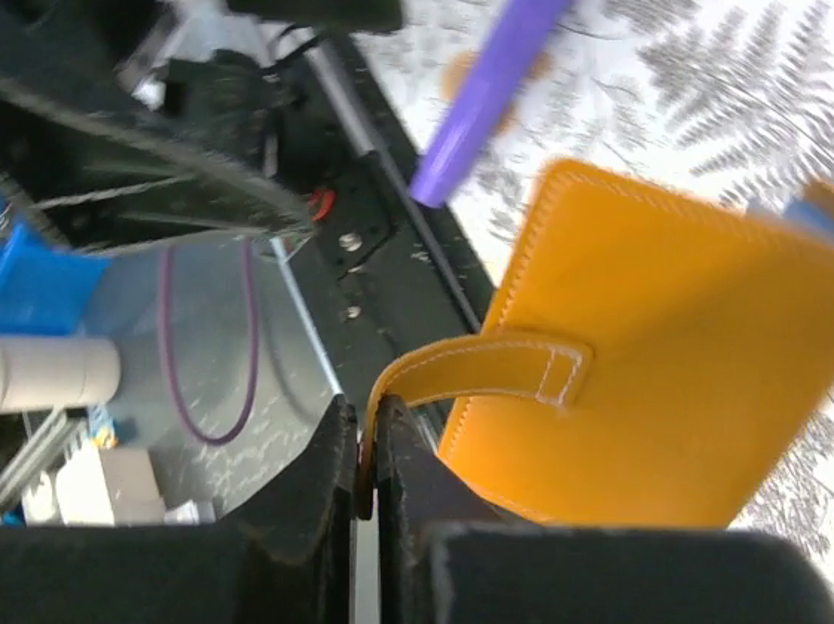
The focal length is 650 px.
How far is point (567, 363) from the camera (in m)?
0.162
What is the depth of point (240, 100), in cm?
41.6
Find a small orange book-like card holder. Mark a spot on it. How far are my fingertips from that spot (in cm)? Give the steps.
Where the fingertips would meet: pixel (369, 401), depth: about 14.9 cm
Small orange book-like card holder: pixel (653, 360), depth: about 15.9 cm
Ahead = object depth - fingertip depth = 15.9 - 14.9 = 1.0 cm
Right of the fingertips: about 7.0 cm
Down from the fingertips: about -0.9 cm
Straight-line distance = sqrt(ahead^2 + right^2 + down^2) = sqrt(1.0^2 + 7.0^2 + (-0.9)^2) = 7.1 cm
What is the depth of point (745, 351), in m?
0.153
